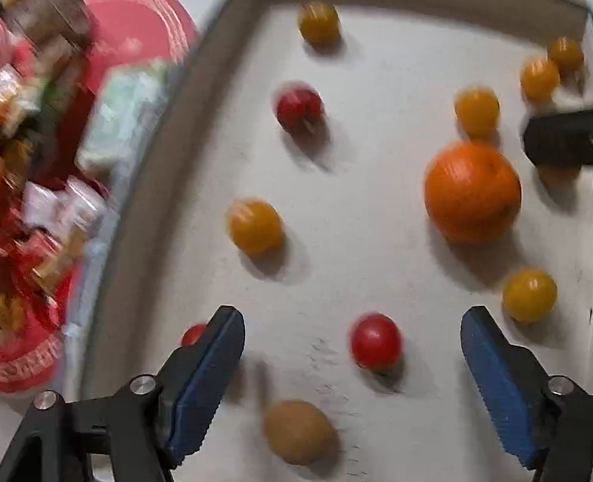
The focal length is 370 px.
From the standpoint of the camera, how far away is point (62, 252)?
341mm

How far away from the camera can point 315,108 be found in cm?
14.9

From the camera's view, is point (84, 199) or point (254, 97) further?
point (84, 199)

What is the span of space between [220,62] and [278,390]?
160 millimetres

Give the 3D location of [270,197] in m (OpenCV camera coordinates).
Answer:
(-0.011, -0.018, 0.157)

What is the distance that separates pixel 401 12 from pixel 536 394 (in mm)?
205

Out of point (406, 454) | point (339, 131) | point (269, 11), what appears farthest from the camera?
point (269, 11)

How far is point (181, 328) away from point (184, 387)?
7.5 cm

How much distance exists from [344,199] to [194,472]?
0.451ft

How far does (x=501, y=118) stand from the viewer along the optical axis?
152 millimetres

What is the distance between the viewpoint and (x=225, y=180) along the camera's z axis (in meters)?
0.164

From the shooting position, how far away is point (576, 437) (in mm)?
50

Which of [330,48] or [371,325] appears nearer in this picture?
[371,325]

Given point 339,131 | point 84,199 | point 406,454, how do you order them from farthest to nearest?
point 84,199, point 339,131, point 406,454

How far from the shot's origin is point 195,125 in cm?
17.2

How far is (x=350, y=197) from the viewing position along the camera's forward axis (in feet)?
0.497

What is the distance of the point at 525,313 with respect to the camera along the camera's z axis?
11.6cm

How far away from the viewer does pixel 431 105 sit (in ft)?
0.519

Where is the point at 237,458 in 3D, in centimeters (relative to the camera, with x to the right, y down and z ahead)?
(-2.8, 9.0, 13.2)

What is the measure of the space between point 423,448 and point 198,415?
0.092 metres

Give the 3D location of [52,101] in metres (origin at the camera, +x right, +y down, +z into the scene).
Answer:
(-0.302, -0.156, 0.347)

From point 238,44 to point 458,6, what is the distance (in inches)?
5.25

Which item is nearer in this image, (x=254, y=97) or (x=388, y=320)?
(x=388, y=320)
